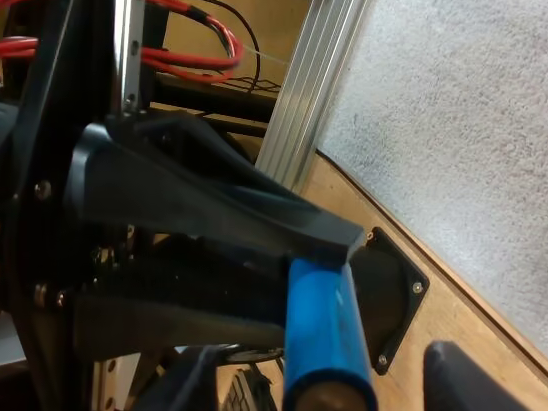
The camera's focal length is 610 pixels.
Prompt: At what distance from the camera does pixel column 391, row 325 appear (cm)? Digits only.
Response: 45.0

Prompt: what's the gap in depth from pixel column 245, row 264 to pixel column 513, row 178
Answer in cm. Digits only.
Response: 19.0

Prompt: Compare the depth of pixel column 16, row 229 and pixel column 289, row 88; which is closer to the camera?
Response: pixel column 16, row 229

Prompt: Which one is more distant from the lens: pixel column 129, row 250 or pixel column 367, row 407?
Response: pixel column 129, row 250

